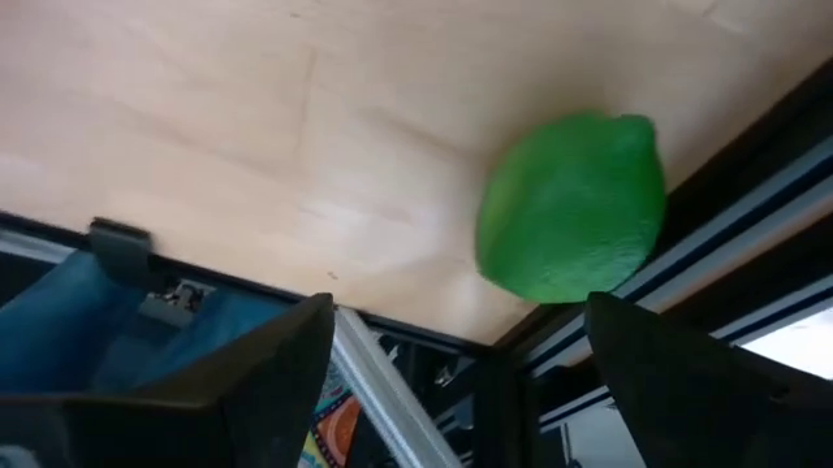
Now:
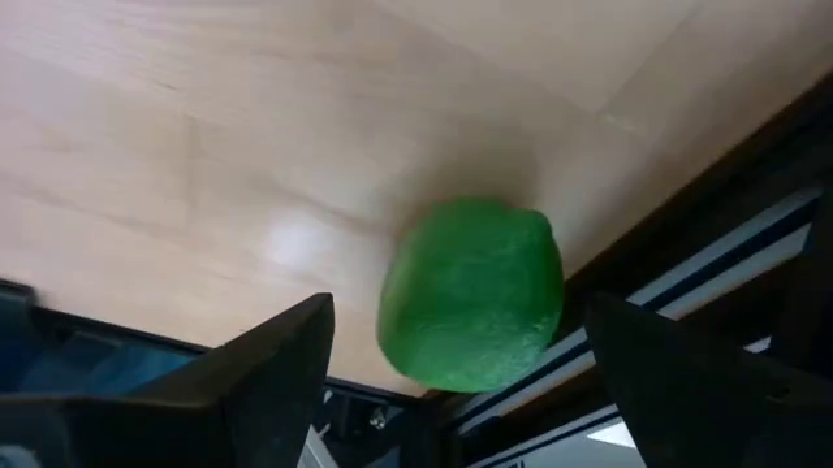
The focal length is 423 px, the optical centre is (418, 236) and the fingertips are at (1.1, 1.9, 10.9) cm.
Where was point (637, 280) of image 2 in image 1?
[741, 189]
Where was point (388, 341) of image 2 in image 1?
[487, 258]
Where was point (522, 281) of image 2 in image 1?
[622, 190]
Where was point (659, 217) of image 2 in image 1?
[765, 125]
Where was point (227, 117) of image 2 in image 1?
[344, 44]
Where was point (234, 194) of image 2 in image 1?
[341, 126]
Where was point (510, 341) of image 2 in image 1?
[613, 249]
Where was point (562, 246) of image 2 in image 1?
[665, 156]
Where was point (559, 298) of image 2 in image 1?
[659, 209]
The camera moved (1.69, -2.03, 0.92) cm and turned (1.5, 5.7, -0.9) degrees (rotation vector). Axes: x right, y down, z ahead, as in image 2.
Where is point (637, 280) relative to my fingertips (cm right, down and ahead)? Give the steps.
Same point in image 1: (741, 189)
Lens distortion: small
Without the rotation = (741, 189) rotated by (-1.5, -5.7, 0.9) degrees = (679, 207)
Parallax in y = 207 - 280 = -73 px
Pixels from centre = 207 - 236 = -29 px
Depth = (focal length * move down - pixels from centre * move ahead) / parallax = (423 * (-2.03) - (-29) * 0.92) / (-73) = (-858.69 - (-26.68)) / (-73) = -832.01 / (-73) = 11.4 cm
Right of the camera = (x - centre x) * depth / focal length = (637 - 418) * 11.4 / 423 = 5.9 cm
Down from the camera = (y - centre y) * depth / focal length = (280 - 236) * 11.4 / 423 = 1.2 cm
From the fingertips = (right, down, depth) - fingertips = (5.9, 1.2, 11.4) - (1.1, 1.9, 10.9) = (4.8, -0.7, 0.5) cm
If I closed now, would that point be between the fingertips? maybe
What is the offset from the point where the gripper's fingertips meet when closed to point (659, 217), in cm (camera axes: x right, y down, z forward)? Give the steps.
Same point in image 1: (765, 125)
Lens distortion: small
Without the rotation = (765, 125) rotated by (-1.5, -5.7, 0.9) degrees = (699, 149)
Parallax in y = 149 - 217 = -68 px
Pixels from centre = 149 - 236 = -87 px
Depth = (focal length * move down - pixels from centre * move ahead) / parallax = (423 * (-2.03) - (-87) * 0.92) / (-68) = (-858.69 - (-80.04)) / (-68) = -778.65 / (-68) = 11.5 cm
Right of the camera = (x - centre x) * depth / focal length = (659 - 418) * 11.5 / 423 = 6.6 cm
Down from the camera = (y - centre y) * depth / focal length = (217 - 236) * 11.5 / 423 = -0.5 cm
From the fingertips = (right, down, depth) - fingertips = (6.6, -0.5, 11.5) - (1.1, 1.9, 10.9) = (5.5, -2.4, 0.6) cm
If I closed now, would that point be between the fingertips? no
